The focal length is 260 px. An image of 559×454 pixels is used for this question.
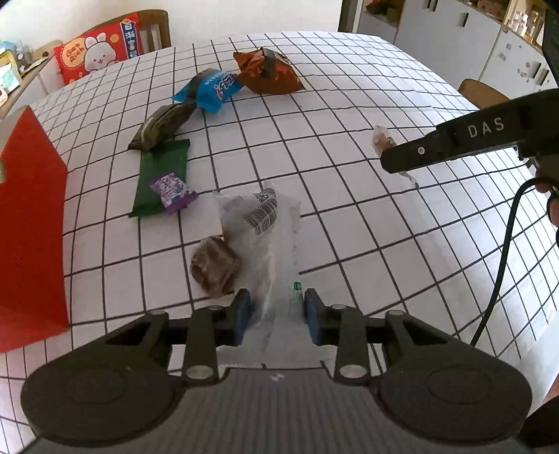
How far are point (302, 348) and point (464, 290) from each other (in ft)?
0.504

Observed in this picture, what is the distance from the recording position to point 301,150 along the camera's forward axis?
252 millimetres

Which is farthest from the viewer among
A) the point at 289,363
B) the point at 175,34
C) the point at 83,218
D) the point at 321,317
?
the point at 175,34

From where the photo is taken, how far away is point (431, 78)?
39.5 cm

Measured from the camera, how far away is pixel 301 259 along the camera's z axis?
0.195 m

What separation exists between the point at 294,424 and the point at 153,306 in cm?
16.0

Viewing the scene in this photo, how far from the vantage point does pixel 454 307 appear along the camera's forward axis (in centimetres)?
17.7

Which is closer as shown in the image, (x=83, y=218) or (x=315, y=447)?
(x=315, y=447)

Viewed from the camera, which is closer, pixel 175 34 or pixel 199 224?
pixel 199 224

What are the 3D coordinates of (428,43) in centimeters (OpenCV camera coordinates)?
(127.6, -160.2, 148.6)

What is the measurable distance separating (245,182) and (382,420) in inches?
8.33

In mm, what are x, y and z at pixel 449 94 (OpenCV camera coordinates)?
(332, -267, 369)

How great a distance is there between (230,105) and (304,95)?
9.7 cm

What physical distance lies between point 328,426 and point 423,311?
0.171 m

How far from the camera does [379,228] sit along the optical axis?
0.694 feet

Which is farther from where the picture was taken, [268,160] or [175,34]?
[175,34]

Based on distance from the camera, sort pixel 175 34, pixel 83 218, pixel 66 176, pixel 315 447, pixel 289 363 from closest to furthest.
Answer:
pixel 315 447 < pixel 289 363 < pixel 83 218 < pixel 66 176 < pixel 175 34

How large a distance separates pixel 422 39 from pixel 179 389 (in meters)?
2.577

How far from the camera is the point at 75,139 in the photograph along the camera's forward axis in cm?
26.4

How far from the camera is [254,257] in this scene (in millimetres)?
146

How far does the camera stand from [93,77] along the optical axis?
0.362 meters

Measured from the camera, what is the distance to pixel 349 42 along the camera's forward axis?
0.440m

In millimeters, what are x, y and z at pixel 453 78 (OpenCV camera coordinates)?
(1408, -1235, 1451)
